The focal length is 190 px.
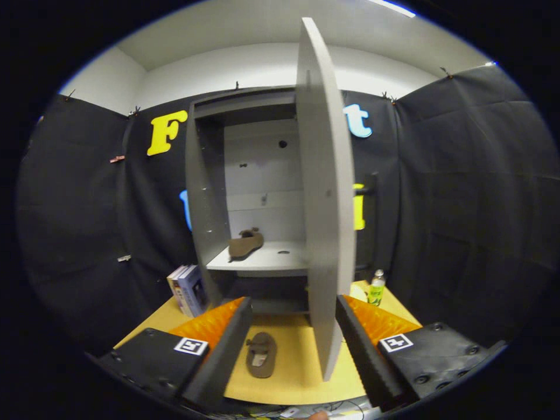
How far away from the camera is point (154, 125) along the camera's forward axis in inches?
35.23

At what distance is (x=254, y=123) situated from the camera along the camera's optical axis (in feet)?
2.566

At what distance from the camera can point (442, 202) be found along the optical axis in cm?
70.5

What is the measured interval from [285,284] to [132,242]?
0.922 m

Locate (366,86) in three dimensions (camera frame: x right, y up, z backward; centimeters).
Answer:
(53.7, 94.0, -89.4)

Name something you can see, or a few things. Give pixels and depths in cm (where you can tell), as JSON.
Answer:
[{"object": "grey shoe cabinet", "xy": [208, 192], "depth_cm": 64.7}, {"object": "green-labelled bottle", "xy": [376, 287], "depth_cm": 60.1}, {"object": "yellow table", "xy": [296, 373]}]

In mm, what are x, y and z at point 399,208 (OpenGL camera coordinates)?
(702, 17, -975)

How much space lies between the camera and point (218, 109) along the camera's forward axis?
526mm

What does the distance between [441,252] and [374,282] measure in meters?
0.490

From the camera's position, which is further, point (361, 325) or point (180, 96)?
point (180, 96)

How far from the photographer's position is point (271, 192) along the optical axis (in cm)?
81.2

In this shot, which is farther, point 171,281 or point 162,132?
point 162,132

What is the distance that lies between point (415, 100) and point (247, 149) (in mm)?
1012

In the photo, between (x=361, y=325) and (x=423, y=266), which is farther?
(x=423, y=266)

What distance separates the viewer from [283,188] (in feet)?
2.644

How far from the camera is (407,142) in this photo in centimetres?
88.0

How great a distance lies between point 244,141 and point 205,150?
230 millimetres

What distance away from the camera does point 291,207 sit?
31.89 inches
